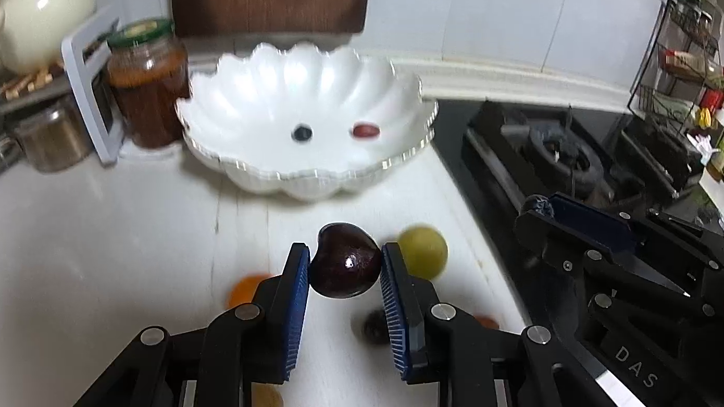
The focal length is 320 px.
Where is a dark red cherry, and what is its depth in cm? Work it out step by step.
Pixel: (346, 268)
Edge pixels: (336, 298), (356, 226)
Size in the image = √((356 - 336)² + (298 - 226)²) = 75 px
Actual size ≈ 2.9 cm
Distance = focal length · actual size / size in the image = 320 · 2.9 / 75 = 12.4 cm
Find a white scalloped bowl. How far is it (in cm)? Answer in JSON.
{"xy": [244, 87], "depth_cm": 40.0}
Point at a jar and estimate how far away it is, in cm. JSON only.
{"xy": [150, 87], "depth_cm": 29.0}
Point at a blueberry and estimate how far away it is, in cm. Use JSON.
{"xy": [301, 133], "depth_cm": 36.1}
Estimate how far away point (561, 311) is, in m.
0.224
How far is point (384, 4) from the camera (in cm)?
43.1
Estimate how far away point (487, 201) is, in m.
0.328
